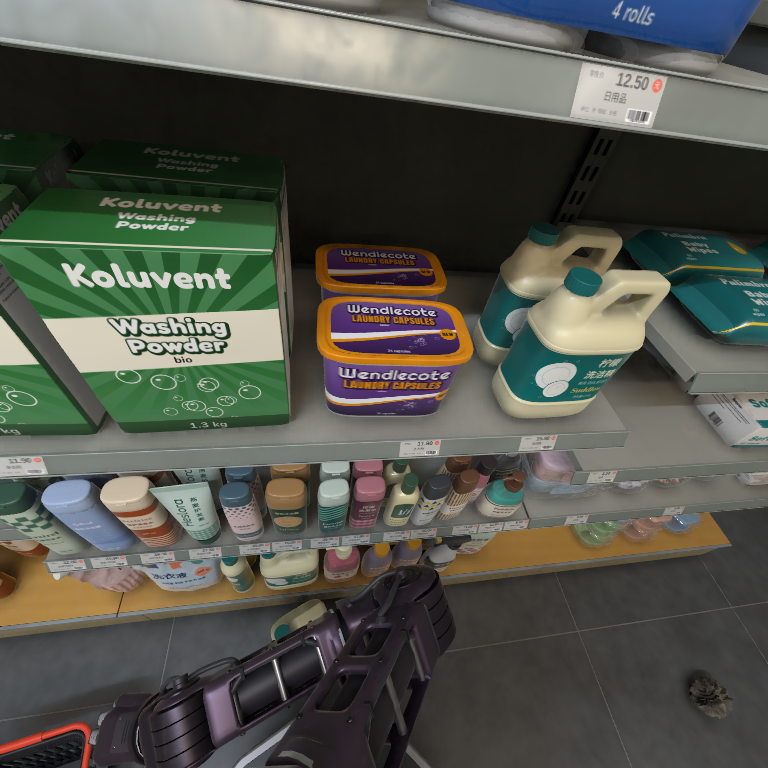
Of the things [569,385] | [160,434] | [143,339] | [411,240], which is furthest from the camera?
[411,240]

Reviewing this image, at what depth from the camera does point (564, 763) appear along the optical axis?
2.964 feet

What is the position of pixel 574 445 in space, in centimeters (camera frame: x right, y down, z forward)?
(27.2, 8.8, 52.6)

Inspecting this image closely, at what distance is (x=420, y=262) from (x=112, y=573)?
3.088 ft

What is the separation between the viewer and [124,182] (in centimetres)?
34.1

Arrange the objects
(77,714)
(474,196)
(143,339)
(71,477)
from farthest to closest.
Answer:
(77,714)
(474,196)
(71,477)
(143,339)

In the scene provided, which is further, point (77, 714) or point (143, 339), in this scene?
point (77, 714)

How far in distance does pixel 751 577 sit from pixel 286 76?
191.2 centimetres

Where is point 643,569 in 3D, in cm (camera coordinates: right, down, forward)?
(88.0, 62.9, 124.7)

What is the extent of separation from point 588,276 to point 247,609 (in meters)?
1.141

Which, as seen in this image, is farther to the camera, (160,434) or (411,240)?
(411,240)

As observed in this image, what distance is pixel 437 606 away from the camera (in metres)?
0.426

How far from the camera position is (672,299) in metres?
0.554

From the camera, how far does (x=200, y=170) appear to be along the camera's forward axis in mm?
371

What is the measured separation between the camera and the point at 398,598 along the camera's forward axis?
1.382ft

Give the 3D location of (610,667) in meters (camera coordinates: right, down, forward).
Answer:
(0.646, 0.808, 1.049)

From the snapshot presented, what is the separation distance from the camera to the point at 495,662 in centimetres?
101.9

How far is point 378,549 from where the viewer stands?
88.3 centimetres

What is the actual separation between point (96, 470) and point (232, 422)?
15.3 cm

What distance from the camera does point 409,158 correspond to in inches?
23.28

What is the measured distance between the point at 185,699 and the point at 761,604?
1737 millimetres

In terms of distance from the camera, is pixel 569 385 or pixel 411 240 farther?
pixel 411 240

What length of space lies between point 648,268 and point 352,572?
88.8 centimetres
